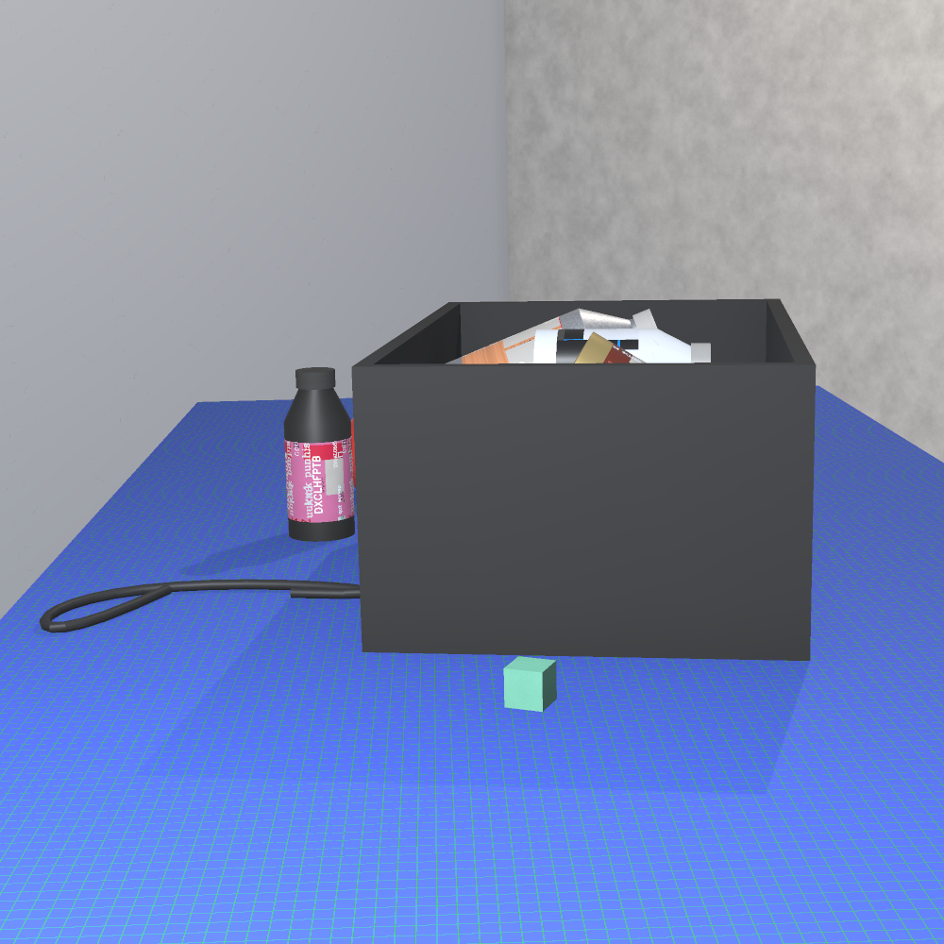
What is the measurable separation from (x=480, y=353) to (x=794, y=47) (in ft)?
8.908

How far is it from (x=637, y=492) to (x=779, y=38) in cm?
297.4

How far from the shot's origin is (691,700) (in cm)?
86.3

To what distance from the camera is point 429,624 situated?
0.950 meters

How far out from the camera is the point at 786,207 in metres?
3.711

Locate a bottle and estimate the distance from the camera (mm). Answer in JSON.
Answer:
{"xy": [318, 460], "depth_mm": 1219}

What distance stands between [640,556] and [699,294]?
3.089m

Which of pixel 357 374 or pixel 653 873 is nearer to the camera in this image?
pixel 653 873

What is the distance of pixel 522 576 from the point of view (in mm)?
937

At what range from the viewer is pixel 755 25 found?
370.1 centimetres

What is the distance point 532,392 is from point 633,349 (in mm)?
183

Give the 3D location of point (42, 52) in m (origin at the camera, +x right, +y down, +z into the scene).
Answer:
(-0.916, -0.894, 3.456)

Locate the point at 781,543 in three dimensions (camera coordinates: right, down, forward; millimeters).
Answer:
(174, 40, 913)

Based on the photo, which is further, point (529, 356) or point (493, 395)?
point (529, 356)

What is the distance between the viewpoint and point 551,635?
94.2 centimetres

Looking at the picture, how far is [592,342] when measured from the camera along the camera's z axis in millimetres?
1013

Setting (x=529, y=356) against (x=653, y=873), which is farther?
(x=529, y=356)

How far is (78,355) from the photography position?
3608 mm
